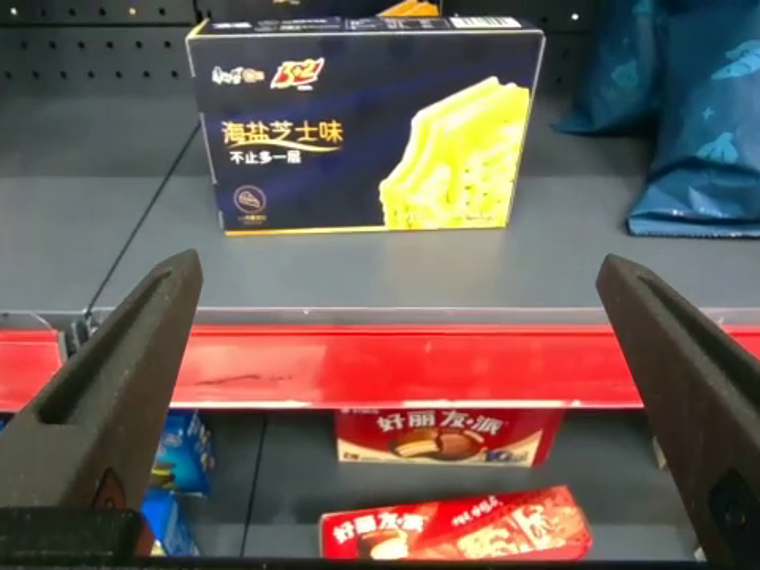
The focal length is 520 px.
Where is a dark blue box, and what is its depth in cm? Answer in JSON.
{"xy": [366, 127], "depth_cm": 24.9}
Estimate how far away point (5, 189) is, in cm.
32.6
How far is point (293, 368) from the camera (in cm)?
24.1
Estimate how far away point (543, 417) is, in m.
0.560
